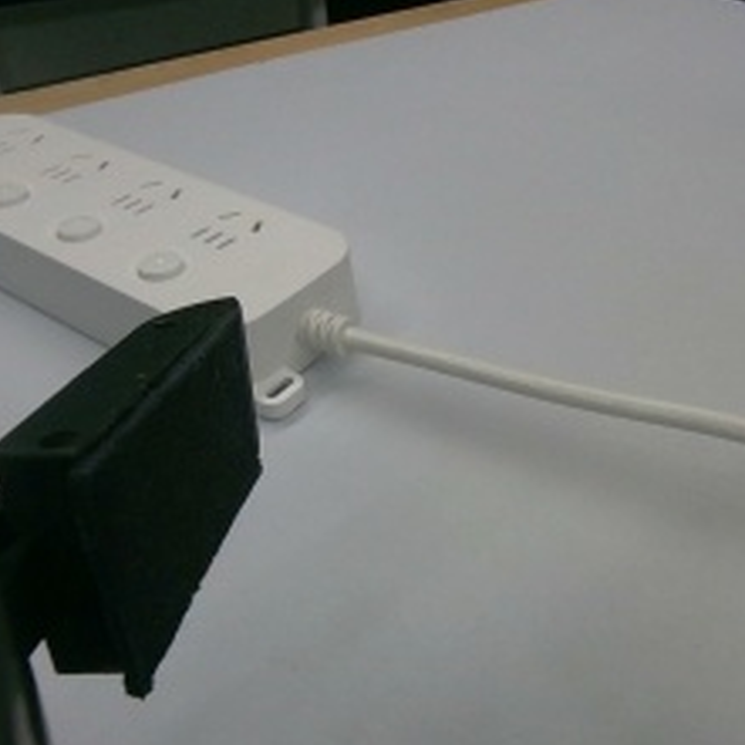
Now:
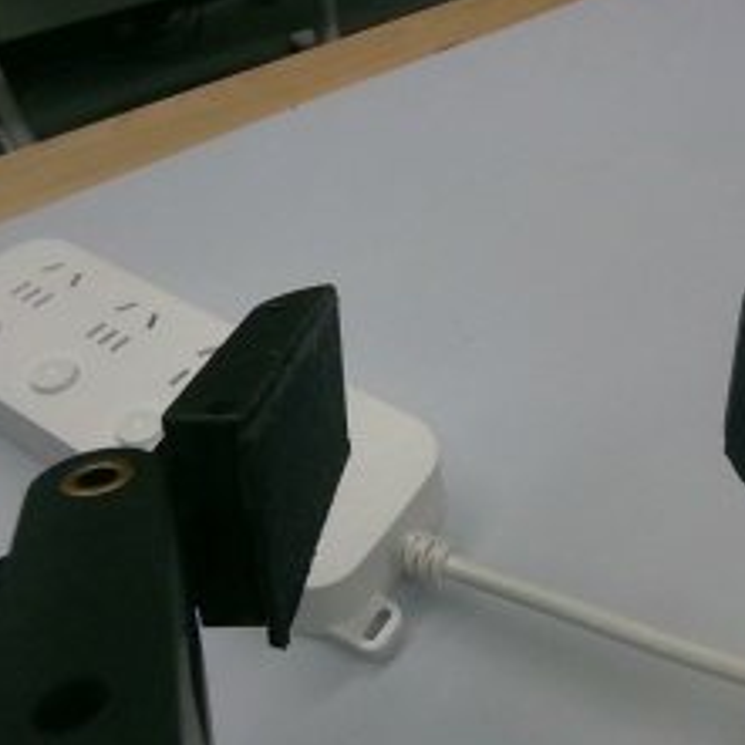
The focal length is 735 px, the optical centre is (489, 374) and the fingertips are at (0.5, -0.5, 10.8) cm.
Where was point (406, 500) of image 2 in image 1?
[308, 281]
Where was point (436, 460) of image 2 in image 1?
[344, 255]
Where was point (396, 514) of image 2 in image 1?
[296, 289]
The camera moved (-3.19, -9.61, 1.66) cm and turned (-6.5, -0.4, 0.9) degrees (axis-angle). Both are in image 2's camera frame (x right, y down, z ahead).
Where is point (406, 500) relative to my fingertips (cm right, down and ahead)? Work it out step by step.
Same point in image 1: (308, 281)
Lens distortion: small
Corrected for the turn = (308, 281) rotated by (6.5, 0.4, -0.9) degrees = (308, 198)
Shift in y = 198 − 500 = -302 px
Pixels from centre = 198 − 374 = -176 px
Depth = (focal length × move down − pixels from centre × move ahead) ÷ shift = (735 × (-9.61) − (-176) × 1.66) ÷ (-302) = (-7063.35 − (-292.16)) ÷ (-302) = -6771.19 ÷ (-302) = 22.4 cm
Right of the camera = (x − centre x) × depth ÷ focal length = (406 − 489) × 22.4 ÷ 735 = -2.5 cm
Down from the camera = (y − centre y) × depth ÷ focal length = (500 − 374) × 22.4 ÷ 735 = 3.8 cm
From the fingertips = (right, down, depth) − fingertips = (-2.5, 3.8, 22.4) − (0.5, -0.5, 10.8) = (-3.0, 4.3, 11.6) cm
Is that point where the fingertips would close? no
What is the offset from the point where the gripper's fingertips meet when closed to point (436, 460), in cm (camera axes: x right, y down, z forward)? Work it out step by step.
Same point in image 1: (344, 255)
Lens distortion: small
Corrected for the turn = (344, 255) rotated by (6.5, 0.4, -0.9) degrees = (343, 170)
Shift in y = 170 − 460 = -290 px
Pixels from centre = 170 − 374 = -204 px
Depth = (focal length × move down − pixels from centre × move ahead) ÷ shift = (735 × (-9.61) − (-204) × 1.66) ÷ (-290) = (-7063.35 − (-338.64)) ÷ (-290) = -6724.71 ÷ (-290) = 23.2 cm
Right of the camera = (x − centre x) × depth ÷ focal length = (436 − 489) × 23.2 ÷ 735 = -1.7 cm
Down from the camera = (y − centre y) × depth ÷ focal length = (460 − 374) × 23.2 ÷ 735 = 2.7 cm
From the fingertips = (right, down, depth) − fingertips = (-1.7, 2.7, 23.2) − (0.5, -0.5, 10.8) = (-2.2, 3.2, 12.4) cm
Is that point where the fingertips would close? no
